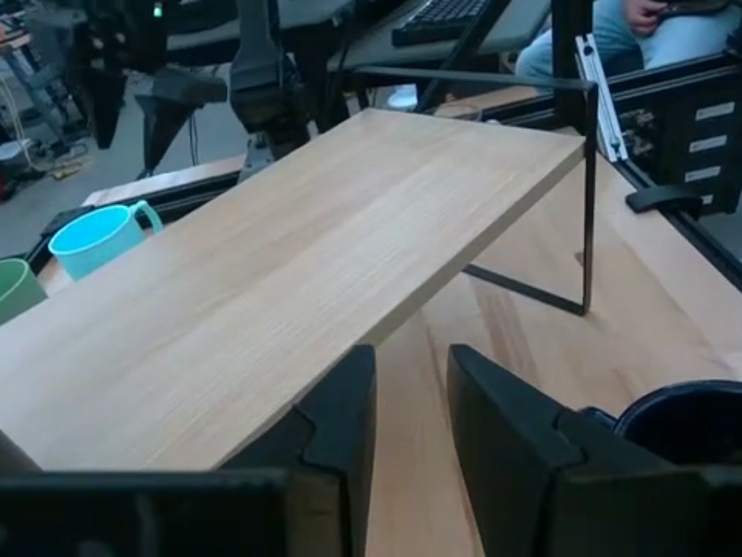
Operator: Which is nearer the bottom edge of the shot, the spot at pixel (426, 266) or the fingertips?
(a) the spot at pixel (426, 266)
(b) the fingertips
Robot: (b) the fingertips
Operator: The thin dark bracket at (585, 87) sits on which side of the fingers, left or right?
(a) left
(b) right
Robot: (b) right
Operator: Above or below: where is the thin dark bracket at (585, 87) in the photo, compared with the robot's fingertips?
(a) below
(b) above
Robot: (b) above
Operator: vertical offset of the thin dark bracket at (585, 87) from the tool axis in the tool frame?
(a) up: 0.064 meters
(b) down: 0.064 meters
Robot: (a) up: 0.064 meters
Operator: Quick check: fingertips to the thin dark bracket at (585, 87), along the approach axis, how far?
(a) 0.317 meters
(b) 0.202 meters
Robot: (b) 0.202 meters
